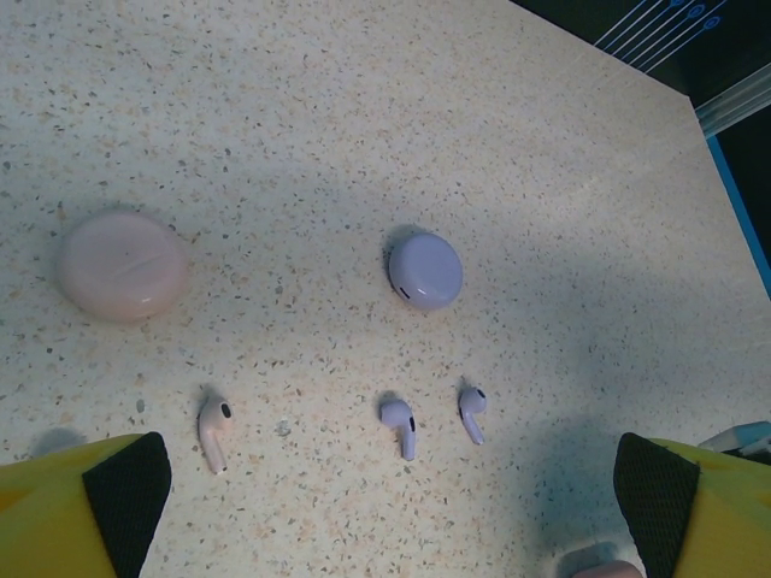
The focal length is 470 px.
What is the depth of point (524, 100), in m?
0.444
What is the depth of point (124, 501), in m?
0.080
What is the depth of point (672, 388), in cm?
40.9
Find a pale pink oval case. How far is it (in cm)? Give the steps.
Pixel: (122, 264)
Opposite edges: (122, 211), (122, 320)
Span in the image = 320 - 211 = 109 px
True span ≈ 4.8 cm
Depth = focal length × true span / span in the image = 470 × 4.8 / 109 = 20.7 cm
